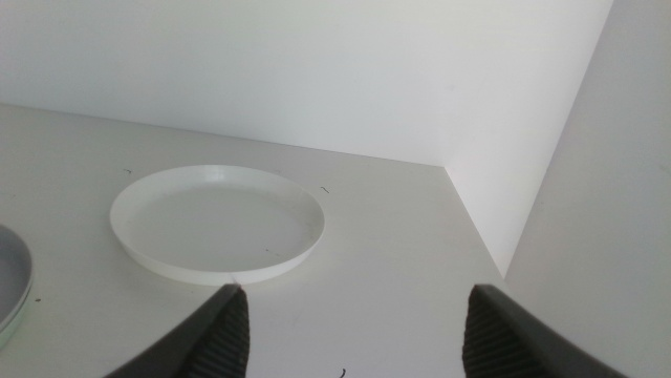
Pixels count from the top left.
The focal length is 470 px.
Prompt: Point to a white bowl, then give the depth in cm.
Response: (218, 223), 45 cm

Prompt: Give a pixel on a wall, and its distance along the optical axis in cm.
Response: (314, 63), 59 cm

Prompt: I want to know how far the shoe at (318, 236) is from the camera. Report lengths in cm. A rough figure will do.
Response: Not in this picture.

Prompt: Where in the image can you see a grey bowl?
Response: (13, 282)

